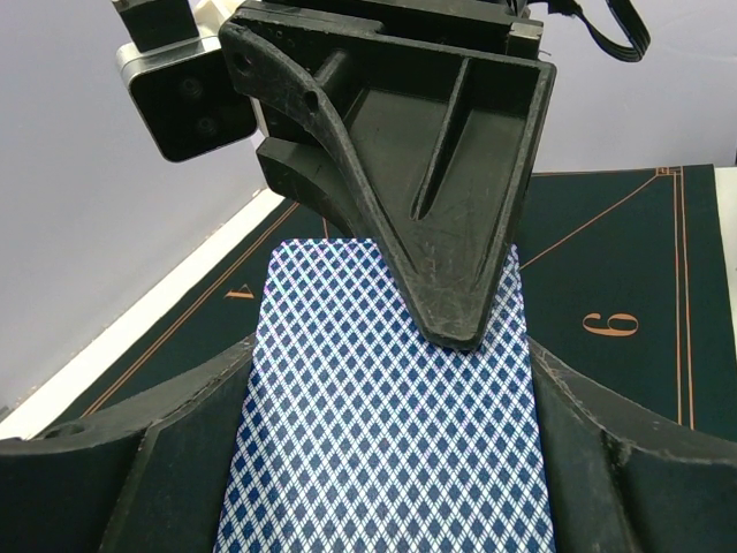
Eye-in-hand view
which farther the spot at x=347, y=243 vs the spot at x=726, y=487 = the spot at x=347, y=243
the spot at x=534, y=225 z distance from camera = 55.4 centimeters
sensor-to-spot at x=253, y=169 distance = 90.0 centimeters
the spot at x=580, y=298 depth (from camera) = 43.7 centimeters
true distance the spot at x=253, y=169 to the spot at x=347, y=243 = 81.4 centimeters
